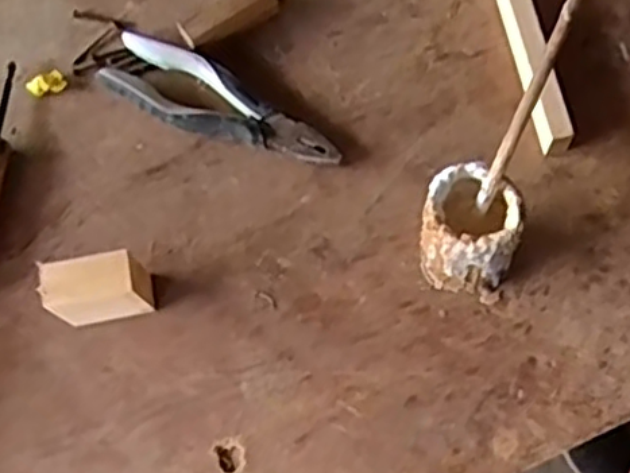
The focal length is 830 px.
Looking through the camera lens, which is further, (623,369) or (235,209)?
(235,209)

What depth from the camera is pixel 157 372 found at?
602 millimetres

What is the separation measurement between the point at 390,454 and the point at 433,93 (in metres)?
0.284

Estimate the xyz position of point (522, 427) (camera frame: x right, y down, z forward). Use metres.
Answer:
(0.146, 0.135, 0.565)

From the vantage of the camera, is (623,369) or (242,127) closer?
(623,369)

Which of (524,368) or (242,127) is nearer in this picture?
(524,368)

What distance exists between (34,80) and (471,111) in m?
0.340

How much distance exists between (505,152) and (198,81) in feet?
0.876

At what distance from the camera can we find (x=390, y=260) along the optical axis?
617 millimetres

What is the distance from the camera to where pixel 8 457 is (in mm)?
590

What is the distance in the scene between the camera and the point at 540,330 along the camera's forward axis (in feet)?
1.936

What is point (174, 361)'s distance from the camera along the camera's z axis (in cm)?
60.0

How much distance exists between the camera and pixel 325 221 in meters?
0.632

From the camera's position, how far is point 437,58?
26.18 inches

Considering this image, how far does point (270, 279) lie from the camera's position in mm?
619

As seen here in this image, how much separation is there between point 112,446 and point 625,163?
434 millimetres

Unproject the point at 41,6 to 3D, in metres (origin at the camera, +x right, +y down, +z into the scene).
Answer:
(-0.217, -0.183, 0.697)

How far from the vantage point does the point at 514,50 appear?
0.648 meters

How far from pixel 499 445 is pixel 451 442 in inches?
1.34

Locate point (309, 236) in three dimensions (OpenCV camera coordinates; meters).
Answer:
(-0.003, 0.000, 0.629)

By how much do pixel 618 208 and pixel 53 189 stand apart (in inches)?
16.95
